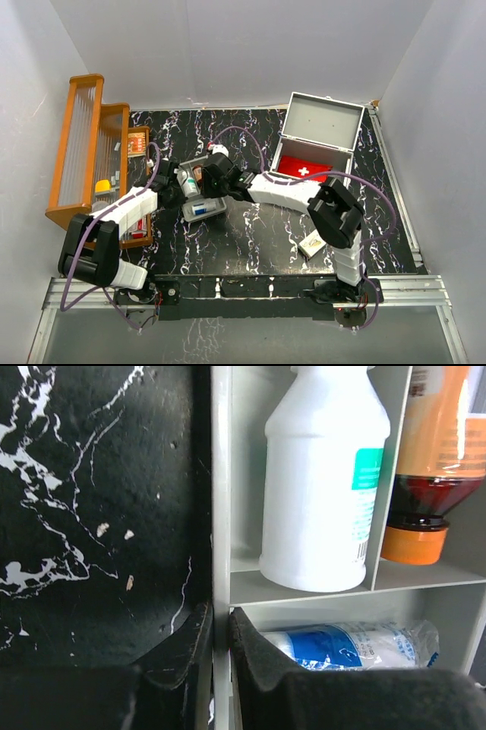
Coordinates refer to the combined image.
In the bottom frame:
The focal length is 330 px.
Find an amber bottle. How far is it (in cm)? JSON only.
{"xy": [432, 467], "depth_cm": 12.5}
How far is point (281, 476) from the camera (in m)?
0.12
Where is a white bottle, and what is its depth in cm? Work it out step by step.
Location: (323, 483)
Edges: (265, 476), (378, 480)
Apparent size = sqrt((378 - 265)**2 + (480 - 476)**2) = 113 px
Actual size ~ 4.1 cm
Depth = focal length * actual size / apparent size = 330 * 4.1 / 113 = 12.0 cm
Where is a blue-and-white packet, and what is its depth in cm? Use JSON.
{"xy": [348, 643], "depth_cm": 17.0}
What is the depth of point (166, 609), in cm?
16.8
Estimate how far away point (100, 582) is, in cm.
15.6
